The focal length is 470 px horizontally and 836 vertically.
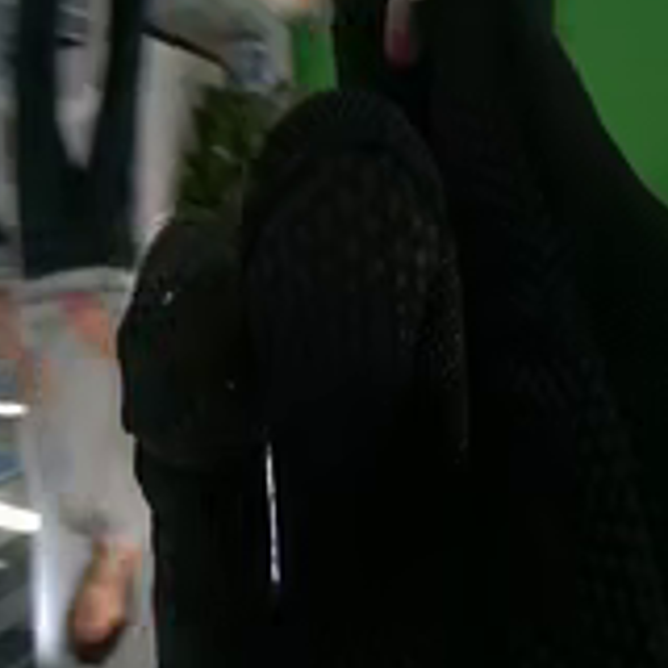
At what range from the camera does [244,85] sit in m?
2.968

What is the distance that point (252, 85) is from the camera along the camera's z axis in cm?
295.0

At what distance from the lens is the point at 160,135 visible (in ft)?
9.423

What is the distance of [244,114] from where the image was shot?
9.762 feet
